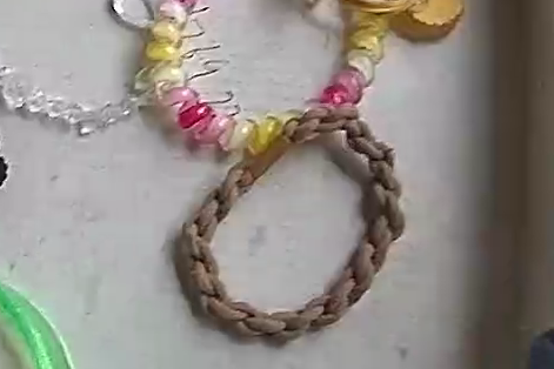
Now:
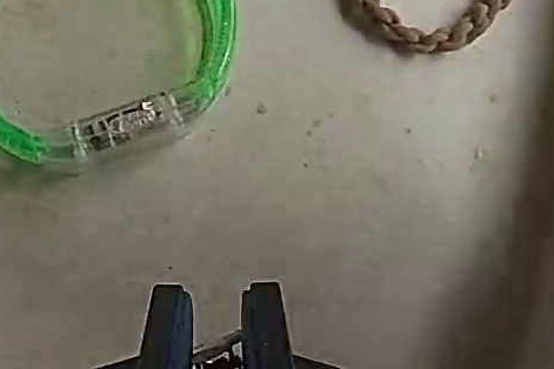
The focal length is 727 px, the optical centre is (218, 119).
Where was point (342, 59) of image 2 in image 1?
[205, 368]
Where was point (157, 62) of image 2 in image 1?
out of view
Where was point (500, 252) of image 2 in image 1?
out of view
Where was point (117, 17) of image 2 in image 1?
out of view
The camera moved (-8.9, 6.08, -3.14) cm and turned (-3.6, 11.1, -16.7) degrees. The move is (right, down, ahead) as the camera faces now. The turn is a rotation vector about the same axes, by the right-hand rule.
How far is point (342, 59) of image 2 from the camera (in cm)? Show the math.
Same point in image 1: (205, 368)
Lens distortion: too large to triangulate
Estimated depth ~ 20.5 cm
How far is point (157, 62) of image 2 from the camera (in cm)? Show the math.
Same point in image 1: out of view, so can't triangulate
Estimated depth ~ 19.5 cm
